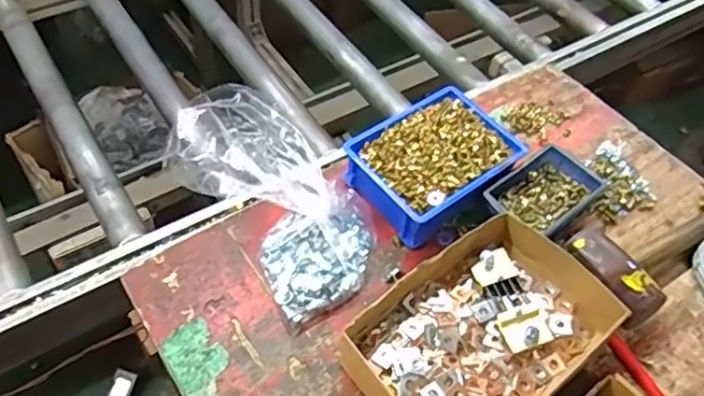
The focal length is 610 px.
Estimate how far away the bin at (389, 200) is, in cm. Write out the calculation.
Edges: (373, 206), (483, 110)
True span ≈ 19.0 cm
Span in the image = √((483 − 373)² + (206 − 110)²) = 146 px
Depth = focal length × true span / span in the image = 610 × 19.0 / 146 = 79.4 cm
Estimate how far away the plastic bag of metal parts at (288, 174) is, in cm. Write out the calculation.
Edges: (197, 96), (349, 297)
True span ≈ 30.8 cm
Span in the image = √((349 − 197)² + (297 − 96)²) = 252 px
Depth = focal length × true span / span in the image = 610 × 30.8 / 252 = 74.6 cm
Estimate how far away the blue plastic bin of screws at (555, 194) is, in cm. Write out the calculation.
Edges: (497, 212), (565, 151)
True span ≈ 11.8 cm
Span in the image = √((565 − 497)² + (212 − 151)²) = 91 px
Depth = focal length × true span / span in the image = 610 × 11.8 / 91 = 79.1 cm
